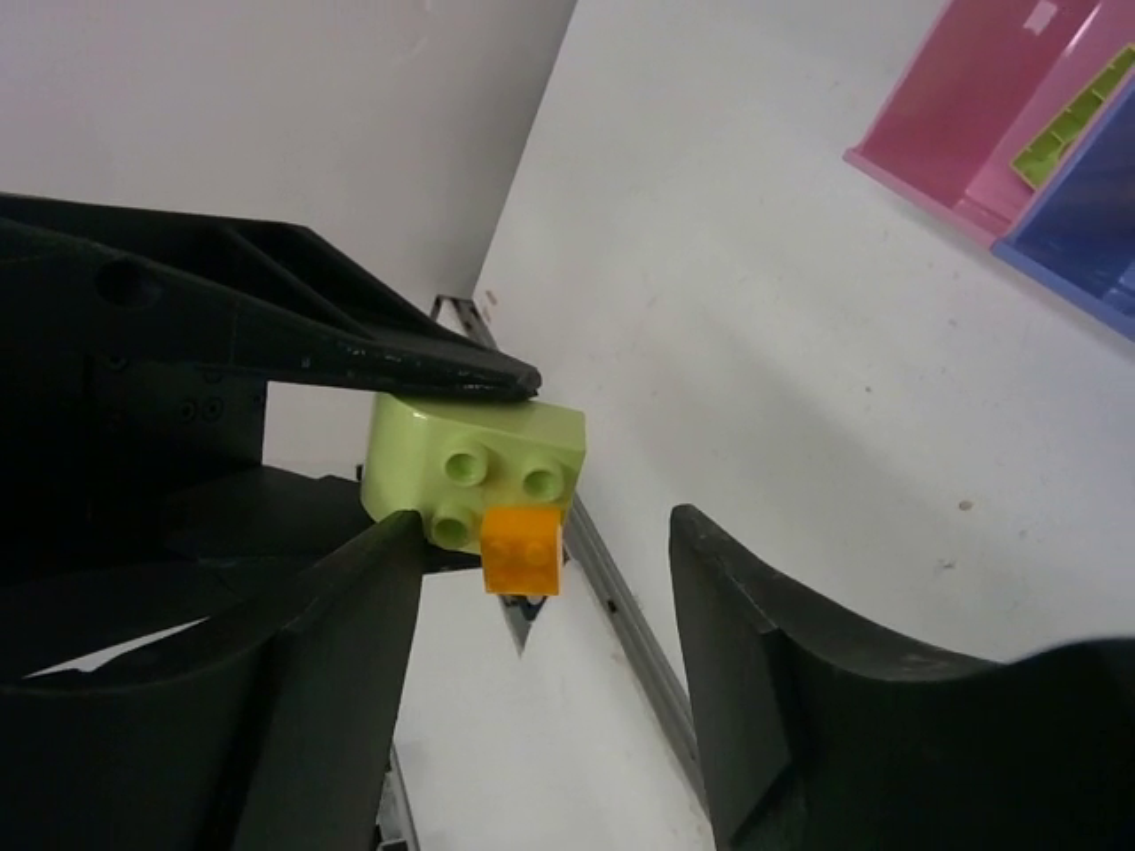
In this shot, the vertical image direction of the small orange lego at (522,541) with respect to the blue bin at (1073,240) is down.
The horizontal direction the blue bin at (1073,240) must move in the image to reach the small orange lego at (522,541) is left.
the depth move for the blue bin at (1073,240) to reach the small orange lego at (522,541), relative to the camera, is closer
